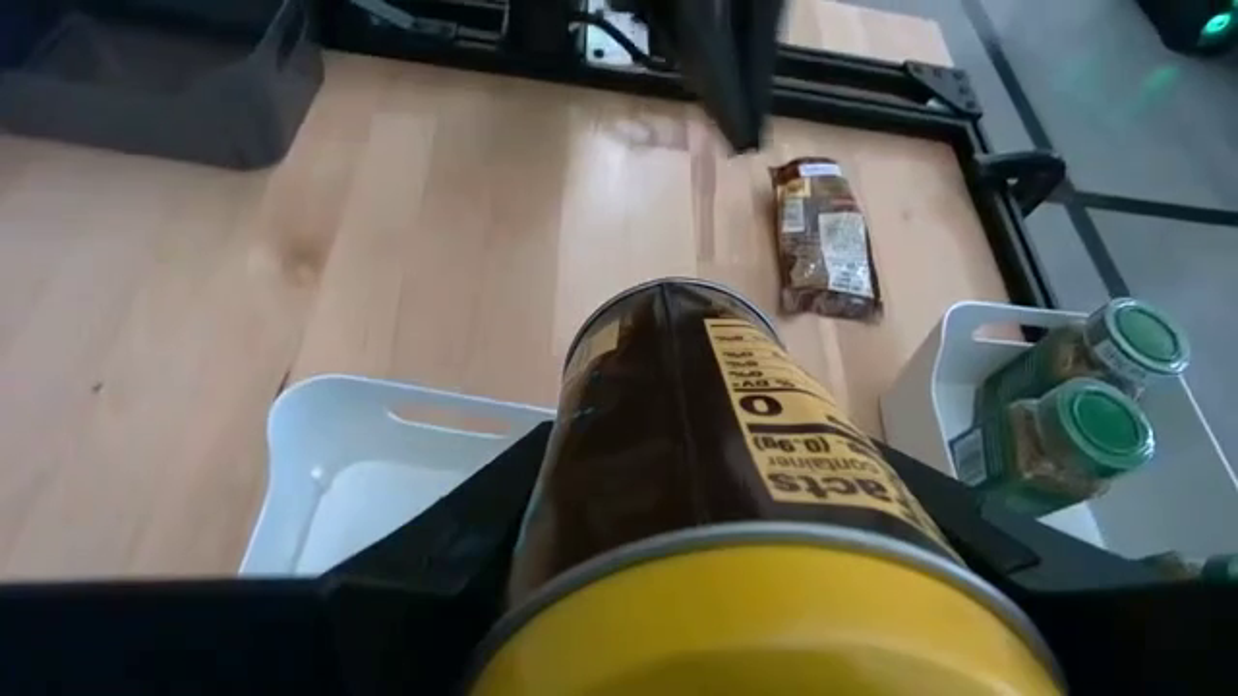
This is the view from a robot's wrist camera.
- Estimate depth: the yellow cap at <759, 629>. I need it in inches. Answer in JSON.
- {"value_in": 1.8}
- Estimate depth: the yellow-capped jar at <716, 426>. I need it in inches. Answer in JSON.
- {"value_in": 2.7}
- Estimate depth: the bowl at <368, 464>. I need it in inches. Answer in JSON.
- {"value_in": 12.8}
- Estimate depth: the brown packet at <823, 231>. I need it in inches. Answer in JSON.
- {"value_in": 17.5}
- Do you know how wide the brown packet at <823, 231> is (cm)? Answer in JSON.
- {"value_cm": 6.4}
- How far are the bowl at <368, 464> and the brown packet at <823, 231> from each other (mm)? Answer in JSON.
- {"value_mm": 330}
